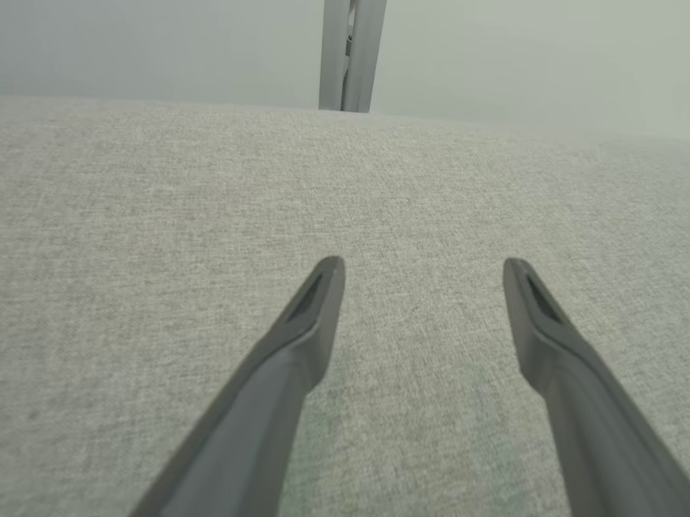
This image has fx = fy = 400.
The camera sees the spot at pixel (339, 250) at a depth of 16.2 cm.
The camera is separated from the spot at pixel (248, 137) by 23.2 cm.
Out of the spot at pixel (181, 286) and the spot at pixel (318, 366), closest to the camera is the spot at pixel (318, 366).
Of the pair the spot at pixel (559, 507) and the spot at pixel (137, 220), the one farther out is the spot at pixel (137, 220).
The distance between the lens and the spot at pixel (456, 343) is 13.3 cm.
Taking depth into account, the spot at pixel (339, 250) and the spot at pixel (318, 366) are 8.3 cm apart.
